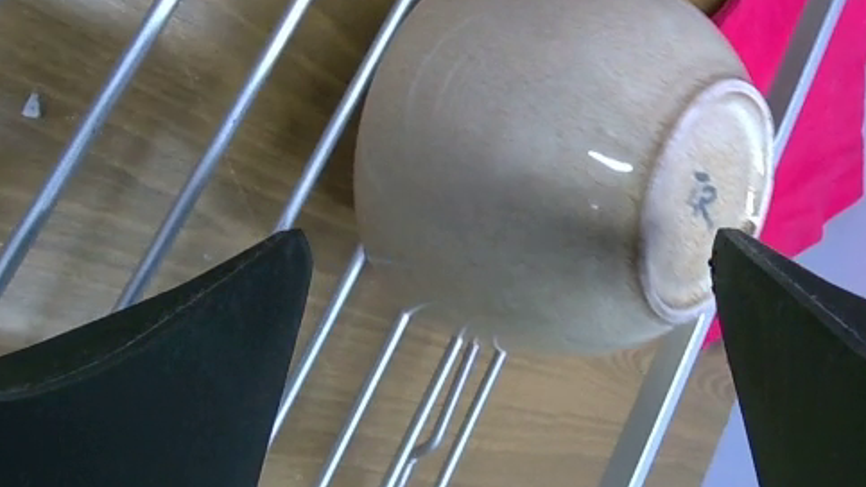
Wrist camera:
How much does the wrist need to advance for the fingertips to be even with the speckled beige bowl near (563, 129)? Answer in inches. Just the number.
0.7
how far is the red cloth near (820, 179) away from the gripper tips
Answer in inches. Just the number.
15.2
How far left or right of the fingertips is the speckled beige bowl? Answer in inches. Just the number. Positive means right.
0.5
